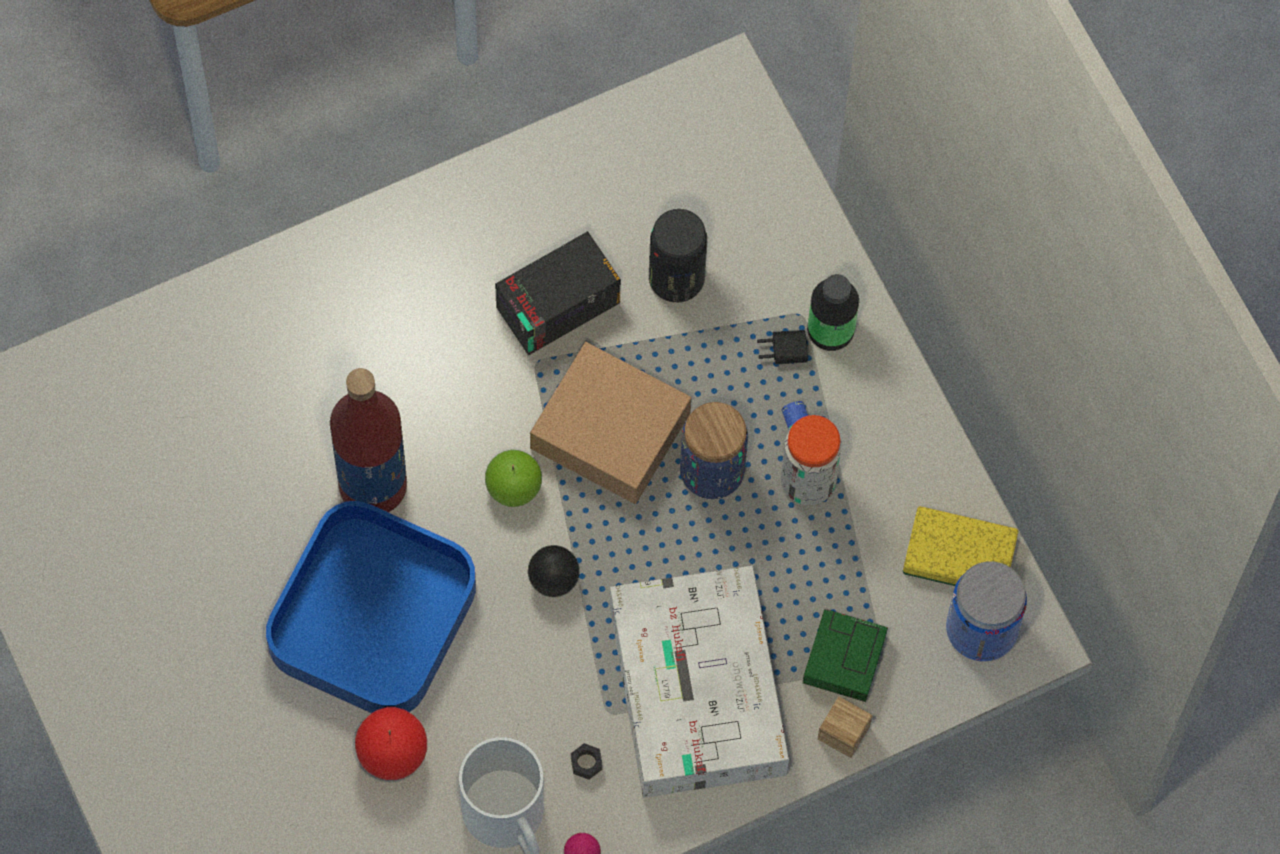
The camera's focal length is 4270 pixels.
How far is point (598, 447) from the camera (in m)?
4.68
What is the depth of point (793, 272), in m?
4.82
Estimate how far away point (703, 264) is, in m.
4.74
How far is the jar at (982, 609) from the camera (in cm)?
444.5
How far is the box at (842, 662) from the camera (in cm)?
476.9
